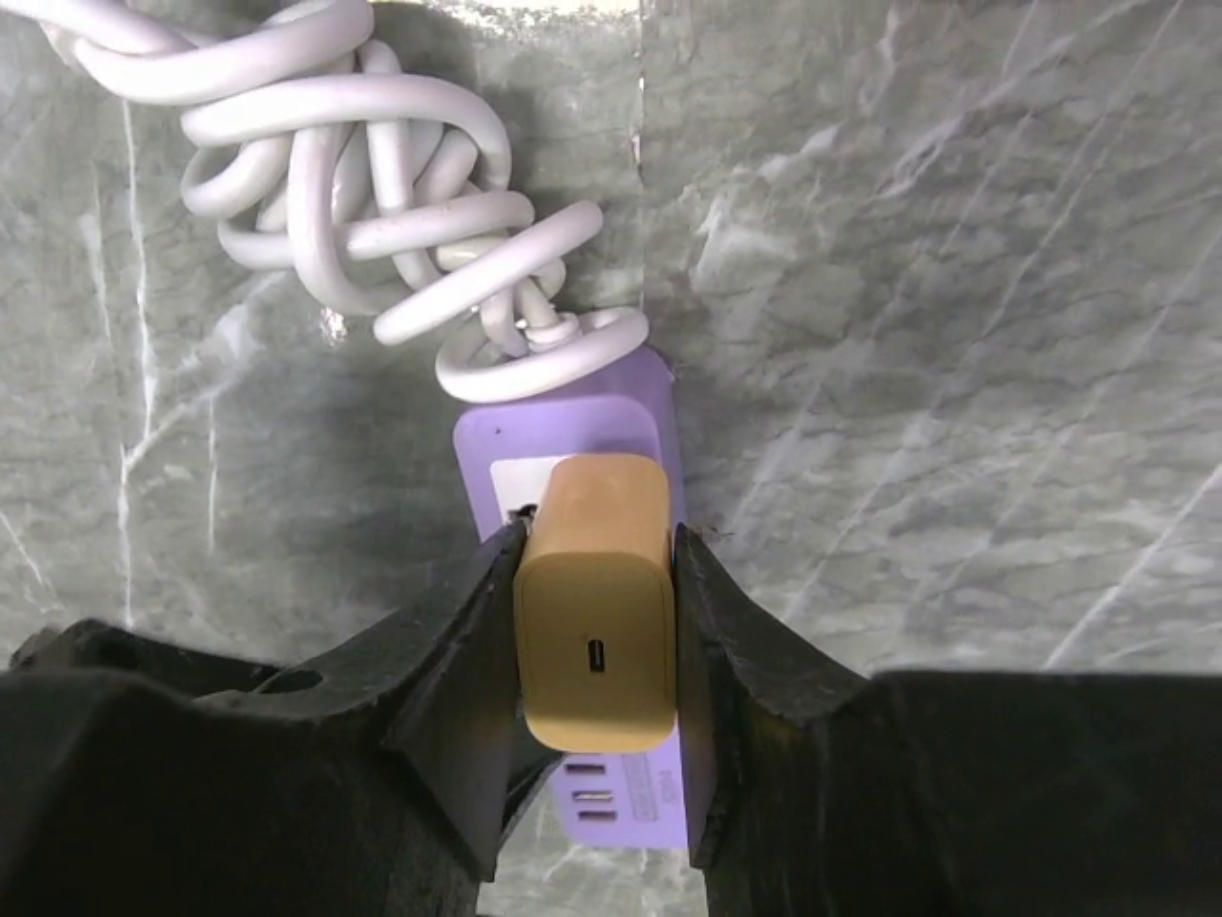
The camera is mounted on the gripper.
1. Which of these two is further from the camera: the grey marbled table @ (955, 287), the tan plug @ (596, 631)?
The grey marbled table
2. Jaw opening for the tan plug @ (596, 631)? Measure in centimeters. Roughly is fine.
About 3 cm
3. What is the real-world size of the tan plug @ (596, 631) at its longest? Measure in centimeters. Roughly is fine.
About 6 cm
